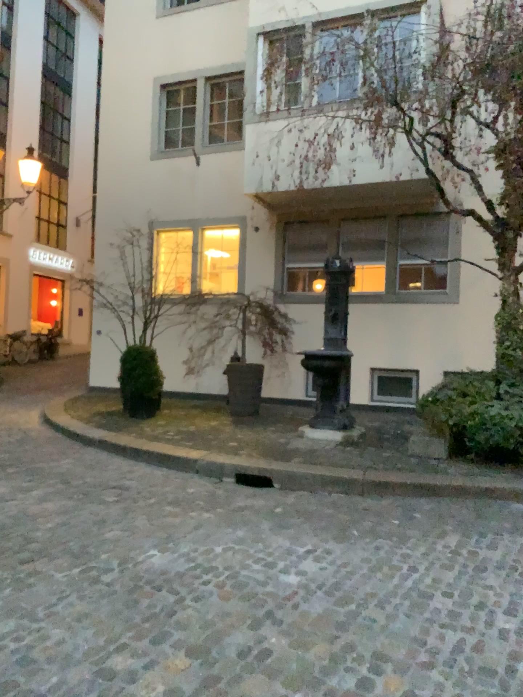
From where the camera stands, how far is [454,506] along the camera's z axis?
4.63m

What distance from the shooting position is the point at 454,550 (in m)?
3.61

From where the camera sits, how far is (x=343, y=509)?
4492 millimetres

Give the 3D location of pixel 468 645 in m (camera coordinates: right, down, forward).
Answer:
(0.89, 1.30, 2.49)

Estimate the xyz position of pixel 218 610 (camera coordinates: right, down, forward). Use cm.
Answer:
(-20, 126, 274)

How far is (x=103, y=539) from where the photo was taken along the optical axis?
3586 millimetres

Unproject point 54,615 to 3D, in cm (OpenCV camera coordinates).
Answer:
(-93, 124, 263)

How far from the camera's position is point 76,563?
321cm

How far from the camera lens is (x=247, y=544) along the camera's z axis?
3594 millimetres

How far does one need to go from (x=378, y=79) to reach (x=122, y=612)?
13.6 feet

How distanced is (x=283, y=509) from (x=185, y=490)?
895 millimetres

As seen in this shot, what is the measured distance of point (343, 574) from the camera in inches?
125

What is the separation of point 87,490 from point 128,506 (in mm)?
570

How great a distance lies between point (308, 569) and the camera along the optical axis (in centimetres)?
325

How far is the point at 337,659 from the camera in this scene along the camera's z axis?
2.36 metres
